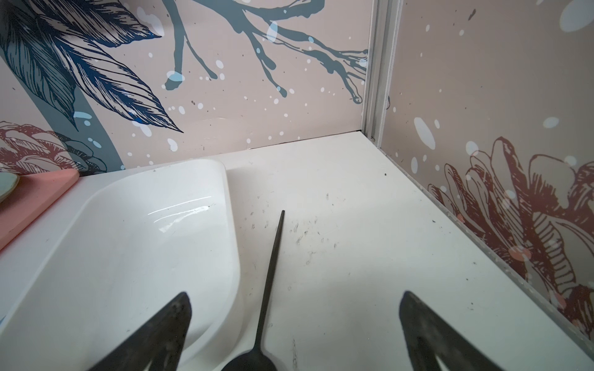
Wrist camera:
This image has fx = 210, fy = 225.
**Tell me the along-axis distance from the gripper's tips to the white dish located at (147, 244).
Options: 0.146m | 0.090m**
0.146m

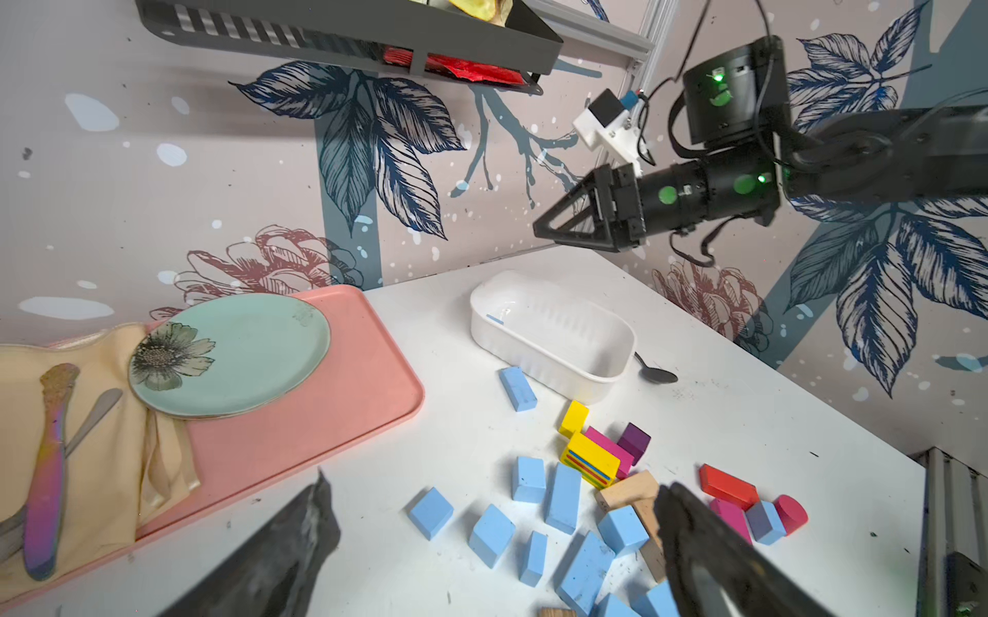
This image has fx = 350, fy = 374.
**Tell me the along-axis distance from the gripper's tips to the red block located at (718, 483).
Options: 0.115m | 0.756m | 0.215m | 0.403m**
0.215m

